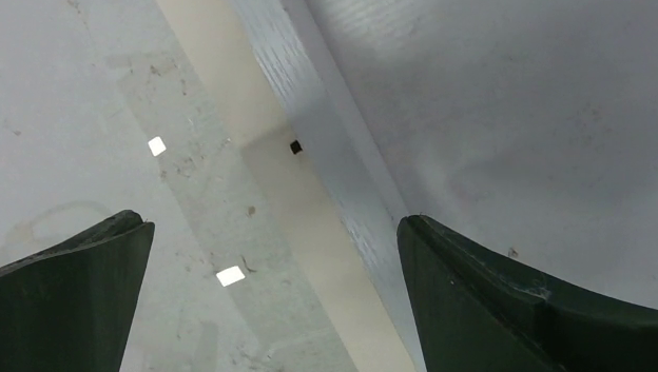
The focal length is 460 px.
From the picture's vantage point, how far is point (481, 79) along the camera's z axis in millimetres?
163

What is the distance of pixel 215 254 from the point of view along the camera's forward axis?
0.216 m

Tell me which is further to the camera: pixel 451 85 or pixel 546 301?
pixel 451 85

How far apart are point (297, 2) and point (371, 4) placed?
26 millimetres

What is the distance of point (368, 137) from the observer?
17.6 cm

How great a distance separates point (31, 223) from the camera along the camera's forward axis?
238 millimetres

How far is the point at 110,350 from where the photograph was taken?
114 mm

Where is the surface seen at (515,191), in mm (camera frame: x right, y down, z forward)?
(67, 2, 174)

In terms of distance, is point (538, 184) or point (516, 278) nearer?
point (516, 278)

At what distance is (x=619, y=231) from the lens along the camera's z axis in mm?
171

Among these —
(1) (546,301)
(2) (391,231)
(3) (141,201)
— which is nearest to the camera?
(1) (546,301)

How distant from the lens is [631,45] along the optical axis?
0.492 feet

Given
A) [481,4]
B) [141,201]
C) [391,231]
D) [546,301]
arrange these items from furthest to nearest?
[141,201] > [391,231] > [481,4] > [546,301]

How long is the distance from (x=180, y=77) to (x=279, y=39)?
0.179 feet

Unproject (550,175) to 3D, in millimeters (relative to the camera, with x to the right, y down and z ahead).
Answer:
(78, -4, 169)

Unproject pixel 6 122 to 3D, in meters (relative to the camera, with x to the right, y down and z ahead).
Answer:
(-0.166, -0.032, 0.218)

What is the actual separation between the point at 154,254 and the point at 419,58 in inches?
6.14

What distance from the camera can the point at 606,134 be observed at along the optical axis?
0.161m

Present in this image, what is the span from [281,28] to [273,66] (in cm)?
1.3

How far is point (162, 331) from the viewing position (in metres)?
0.241

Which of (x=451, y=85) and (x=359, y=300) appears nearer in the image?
(x=451, y=85)

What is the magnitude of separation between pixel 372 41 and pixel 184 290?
0.151 m

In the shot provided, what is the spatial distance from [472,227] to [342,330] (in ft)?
0.224
